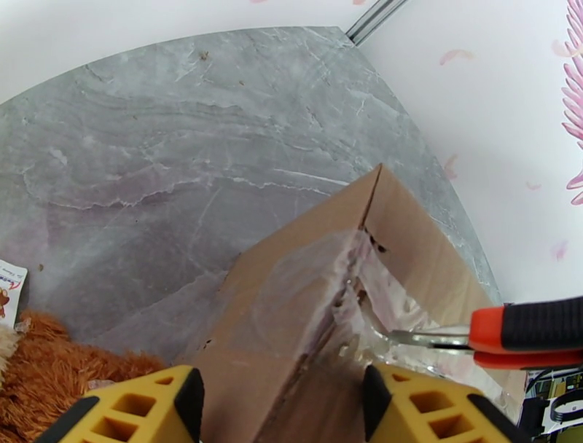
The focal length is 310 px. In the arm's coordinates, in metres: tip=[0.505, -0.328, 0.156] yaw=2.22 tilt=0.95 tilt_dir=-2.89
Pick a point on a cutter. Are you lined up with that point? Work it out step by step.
Cutter: pixel (525, 334)
Going straight down, the gripper lands at: (291, 378)
Gap right in the picture ≈ 0.048 m
Gap up in the picture ≈ 0.006 m
Picture right, in the arm's axes = (cos(yaw), sin(yaw)) = (cos(2.22), sin(2.22)) = (-0.605, 0.797)
Picture up, in the arm's axes = (-sin(yaw), cos(yaw)) = (-0.797, -0.605)
Move = gap right · picture right + gap up · picture up = 0.048 · (-0.605, 0.797) + 0.006 · (-0.797, -0.605) = (-0.034, 0.035) m
New position = tip + move = (0.505, -0.328) + (-0.034, 0.035) = (0.471, -0.293) m
Distance to move = √((-0.034)² + 0.035²) = 0.049 m
Lined up (within 0.02 m)? 0.049 ≥ 0.02, so no
